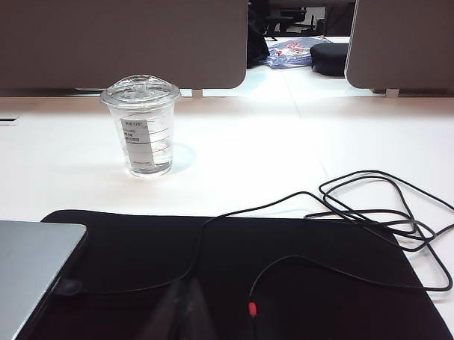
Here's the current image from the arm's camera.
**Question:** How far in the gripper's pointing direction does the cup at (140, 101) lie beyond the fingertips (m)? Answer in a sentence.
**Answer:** Only counting the approach direction, the cup at (140, 101) is forward of the fingertip plane by 0.313 m.

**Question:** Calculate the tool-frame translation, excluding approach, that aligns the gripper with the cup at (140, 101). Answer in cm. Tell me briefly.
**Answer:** Move 8.9 cm left and 6.6 cm down.

